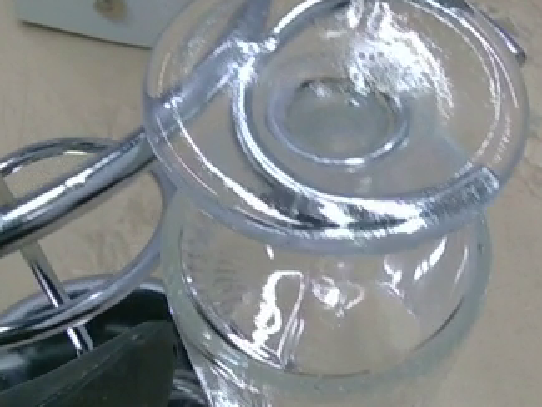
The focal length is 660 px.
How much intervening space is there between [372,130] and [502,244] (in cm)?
29.0

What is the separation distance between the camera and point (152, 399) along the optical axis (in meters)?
0.140

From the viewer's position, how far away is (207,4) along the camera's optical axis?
11.1 cm

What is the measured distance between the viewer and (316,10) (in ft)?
0.347

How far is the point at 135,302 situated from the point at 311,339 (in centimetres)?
22.2

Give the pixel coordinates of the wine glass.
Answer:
(339, 115)

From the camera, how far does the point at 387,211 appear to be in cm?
8.8

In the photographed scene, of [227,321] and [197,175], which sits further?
[227,321]

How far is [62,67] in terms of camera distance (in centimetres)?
44.2

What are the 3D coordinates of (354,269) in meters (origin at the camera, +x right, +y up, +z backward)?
(0.014, -0.011, -0.108)

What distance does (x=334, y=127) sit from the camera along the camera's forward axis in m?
0.096

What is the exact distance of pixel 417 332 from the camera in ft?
0.377

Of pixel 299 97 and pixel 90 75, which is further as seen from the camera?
pixel 90 75

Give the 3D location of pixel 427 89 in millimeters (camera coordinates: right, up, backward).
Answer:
(23, 17, -96)

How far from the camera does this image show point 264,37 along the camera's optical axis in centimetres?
10.5

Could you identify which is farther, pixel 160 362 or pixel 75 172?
pixel 160 362

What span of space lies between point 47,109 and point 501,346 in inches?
11.79

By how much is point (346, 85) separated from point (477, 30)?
0.022 metres
